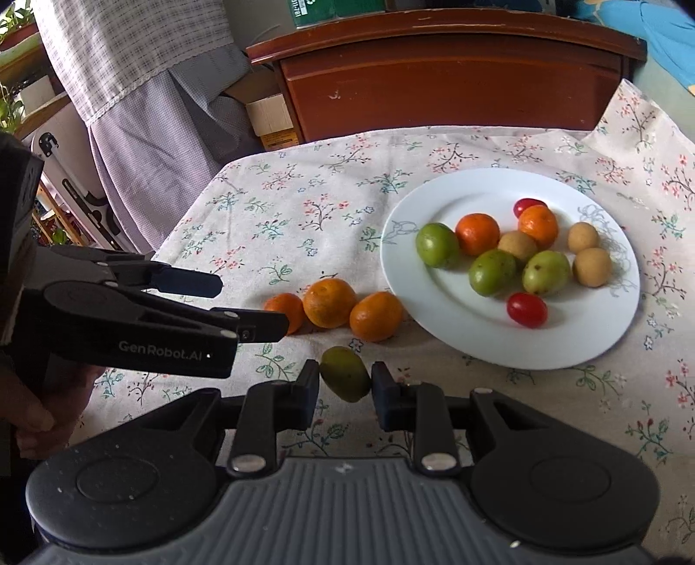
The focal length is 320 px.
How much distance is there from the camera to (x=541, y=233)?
0.196 meters

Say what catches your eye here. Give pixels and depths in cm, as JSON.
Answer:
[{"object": "small green fruit", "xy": [345, 374], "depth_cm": 13.7}, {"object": "white plate", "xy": [435, 317], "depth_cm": 18.9}]

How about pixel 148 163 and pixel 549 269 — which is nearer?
pixel 549 269

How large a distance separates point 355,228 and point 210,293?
0.435 ft

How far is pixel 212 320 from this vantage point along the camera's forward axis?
13.9 cm

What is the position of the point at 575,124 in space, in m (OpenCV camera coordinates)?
(0.291, -0.210, 0.286)

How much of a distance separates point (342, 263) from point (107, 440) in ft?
0.707

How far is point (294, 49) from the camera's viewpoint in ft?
0.985

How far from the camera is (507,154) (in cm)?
31.0

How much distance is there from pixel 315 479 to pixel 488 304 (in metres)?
0.173

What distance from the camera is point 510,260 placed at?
18.6 centimetres

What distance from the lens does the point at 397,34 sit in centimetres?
26.3

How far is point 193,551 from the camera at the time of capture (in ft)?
0.107

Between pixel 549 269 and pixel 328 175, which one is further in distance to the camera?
pixel 328 175

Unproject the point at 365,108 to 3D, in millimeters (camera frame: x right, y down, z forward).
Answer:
(28, -233, 362)

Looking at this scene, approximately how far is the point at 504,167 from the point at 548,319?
0.188m

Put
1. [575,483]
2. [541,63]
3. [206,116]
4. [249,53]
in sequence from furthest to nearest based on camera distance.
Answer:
[206,116], [249,53], [541,63], [575,483]

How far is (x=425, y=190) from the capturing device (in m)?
0.271
